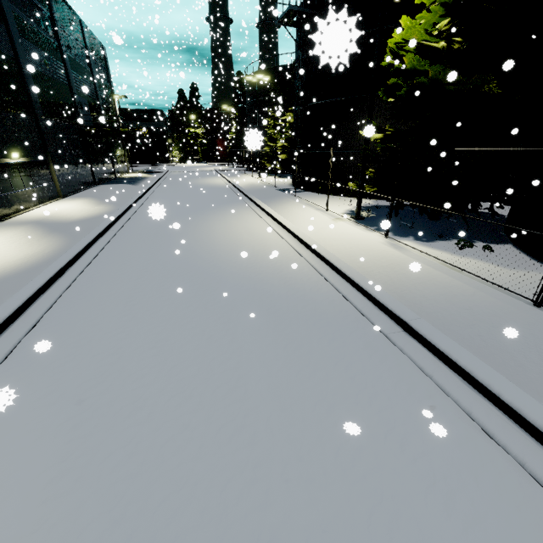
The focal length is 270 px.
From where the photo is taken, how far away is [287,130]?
30703 mm

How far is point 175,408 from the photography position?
3684 millimetres

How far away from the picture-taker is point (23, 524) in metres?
2.54

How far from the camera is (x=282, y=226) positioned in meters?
11.8

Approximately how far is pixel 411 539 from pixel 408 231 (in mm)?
10572

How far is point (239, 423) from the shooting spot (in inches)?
136

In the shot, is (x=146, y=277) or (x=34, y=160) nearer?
(x=146, y=277)

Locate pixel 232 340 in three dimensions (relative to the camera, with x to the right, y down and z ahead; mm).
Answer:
(-707, 1266, 4973)

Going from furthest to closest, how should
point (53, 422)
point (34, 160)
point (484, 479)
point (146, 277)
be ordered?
point (34, 160), point (146, 277), point (53, 422), point (484, 479)

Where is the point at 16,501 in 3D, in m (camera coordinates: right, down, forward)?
(-2.55, 2.29, 2.71)

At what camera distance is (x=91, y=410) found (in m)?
3.66

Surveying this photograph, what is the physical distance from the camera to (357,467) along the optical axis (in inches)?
117

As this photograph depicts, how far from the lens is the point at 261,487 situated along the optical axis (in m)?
2.82

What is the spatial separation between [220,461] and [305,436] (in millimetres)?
1025

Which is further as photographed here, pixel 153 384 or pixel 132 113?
pixel 132 113

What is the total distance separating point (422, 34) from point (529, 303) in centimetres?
1021

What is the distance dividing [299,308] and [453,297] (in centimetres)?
356

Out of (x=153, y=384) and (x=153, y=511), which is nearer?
(x=153, y=511)

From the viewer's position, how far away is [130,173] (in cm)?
3959

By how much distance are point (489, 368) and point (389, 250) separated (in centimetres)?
560

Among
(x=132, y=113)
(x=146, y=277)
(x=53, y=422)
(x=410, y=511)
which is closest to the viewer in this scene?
(x=410, y=511)

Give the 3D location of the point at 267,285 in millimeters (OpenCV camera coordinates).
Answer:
(-99, 362, 7016)

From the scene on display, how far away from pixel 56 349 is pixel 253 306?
3.65 meters
